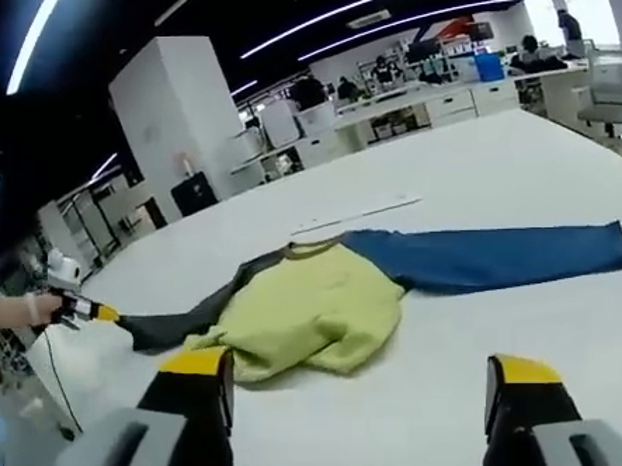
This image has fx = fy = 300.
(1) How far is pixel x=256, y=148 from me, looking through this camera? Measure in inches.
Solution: Estimated at 106.8 in.
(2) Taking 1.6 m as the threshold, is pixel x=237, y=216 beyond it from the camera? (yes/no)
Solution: No.
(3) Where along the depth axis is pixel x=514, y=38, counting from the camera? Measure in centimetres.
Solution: Around 410.1 cm.
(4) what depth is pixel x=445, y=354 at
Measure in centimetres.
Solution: Roughly 24.2 cm from the viewpoint.
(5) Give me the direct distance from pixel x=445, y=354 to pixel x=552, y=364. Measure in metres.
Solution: About 0.103 m apart.
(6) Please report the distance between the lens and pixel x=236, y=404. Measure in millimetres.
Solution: Roughly 295 mm from the viewpoint.
